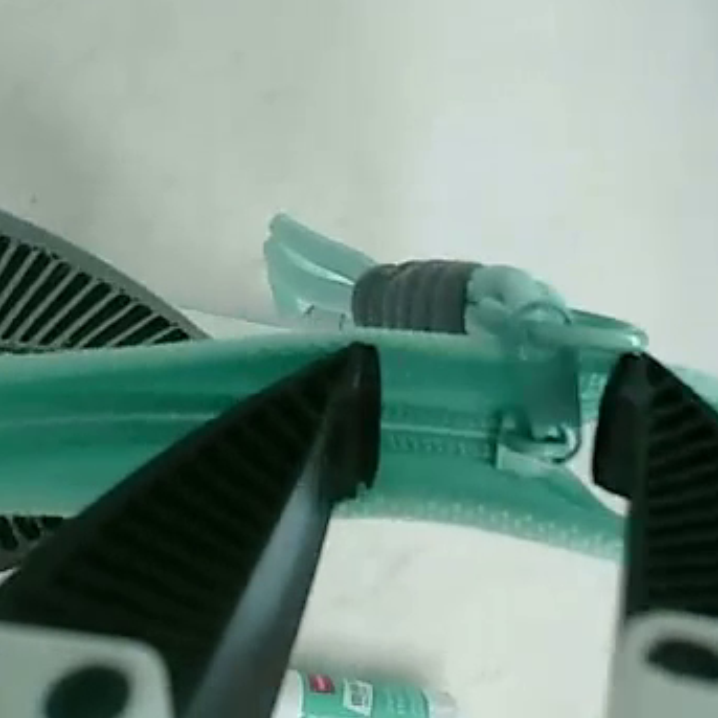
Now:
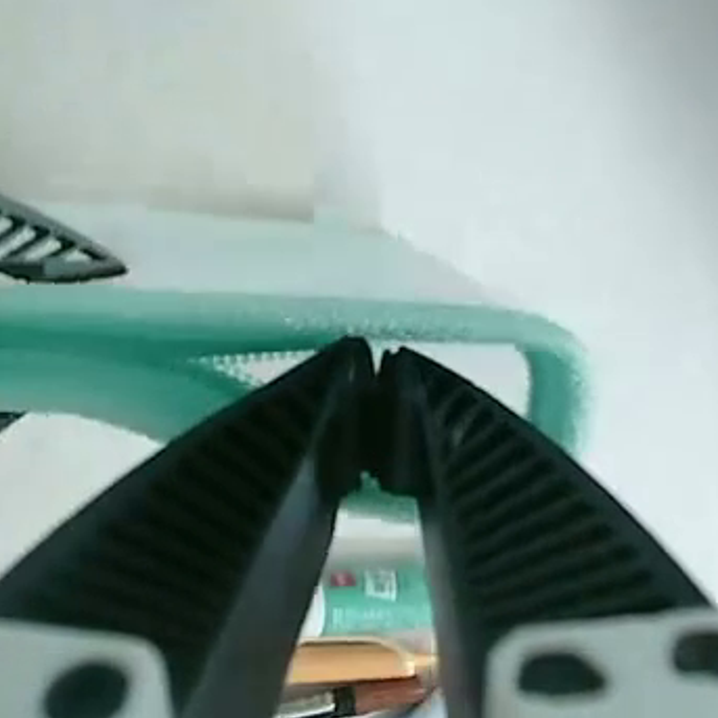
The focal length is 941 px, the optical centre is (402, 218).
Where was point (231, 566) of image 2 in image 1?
on the gripper
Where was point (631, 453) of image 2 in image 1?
[573, 613]
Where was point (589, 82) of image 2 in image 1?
[599, 263]
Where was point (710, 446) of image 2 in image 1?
hidden
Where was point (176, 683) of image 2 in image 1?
on the gripper
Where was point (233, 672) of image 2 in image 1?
on the gripper
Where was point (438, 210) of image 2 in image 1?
hidden
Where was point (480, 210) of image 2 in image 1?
hidden
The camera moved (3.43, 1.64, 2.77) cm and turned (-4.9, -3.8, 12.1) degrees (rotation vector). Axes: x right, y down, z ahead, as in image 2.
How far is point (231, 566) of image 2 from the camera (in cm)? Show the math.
In image 1: it moves with the camera, so can't triangulate
Depth ≈ 8.9 cm
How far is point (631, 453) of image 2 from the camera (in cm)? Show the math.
In image 1: (573, 613)
Lens distortion: small
With the camera's turn undone = (573, 613) rotated by (4.9, 3.8, -12.1) degrees = (702, 478)
Parallax in x = 702 − 631 = 71 px
Pixels from centre = 702 − 402 = 300 px
Depth = (focal length × move right − pixels from centre × move ahead) ÷ parallax = (941 × 3.43 − 300 × 2.77) ÷ 71 = (3227.63 − 831) ÷ 71 = 2396.63 ÷ 71 = 33.8 cm
